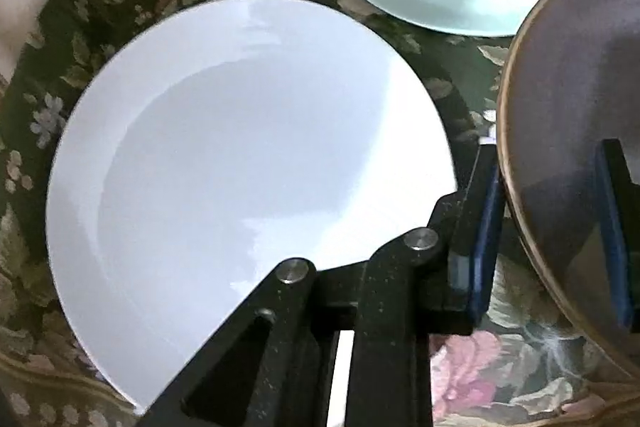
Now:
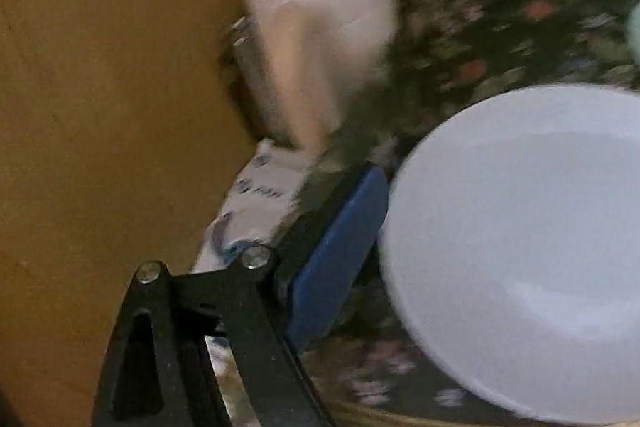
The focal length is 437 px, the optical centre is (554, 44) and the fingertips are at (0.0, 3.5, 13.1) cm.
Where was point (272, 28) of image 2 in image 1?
out of view
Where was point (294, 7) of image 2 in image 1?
out of view
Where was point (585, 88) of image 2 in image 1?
[246, 1]
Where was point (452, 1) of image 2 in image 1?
out of view
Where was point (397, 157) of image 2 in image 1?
[62, 119]
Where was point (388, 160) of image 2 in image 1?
[55, 124]
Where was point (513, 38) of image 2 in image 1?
out of view
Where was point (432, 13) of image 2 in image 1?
out of view
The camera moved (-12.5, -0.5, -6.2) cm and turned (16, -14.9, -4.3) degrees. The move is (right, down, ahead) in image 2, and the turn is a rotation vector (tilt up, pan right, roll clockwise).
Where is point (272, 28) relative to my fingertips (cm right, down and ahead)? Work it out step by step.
Same point in image 1: out of view, so can't triangulate
Depth ~ 15.3 cm
Right of the camera ~ -11.6 cm
Down from the camera ~ -0.6 cm
From the fingertips = (right, down, depth) - fingertips = (-11.6, -0.6, 15.3) - (0.0, 3.5, 13.1) = (-11.6, -4.1, 2.2) cm
Is that point where the fingertips would close? no
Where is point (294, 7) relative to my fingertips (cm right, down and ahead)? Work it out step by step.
Same point in image 1: out of view, so can't triangulate
Depth ~ 16.2 cm
Right of the camera ~ -11.1 cm
Down from the camera ~ -1.6 cm
From the fingertips = (right, down, depth) - fingertips = (-11.1, -1.6, 16.2) - (0.0, 3.5, 13.1) = (-11.1, -5.1, 3.1) cm
Is that point where the fingertips would close? no
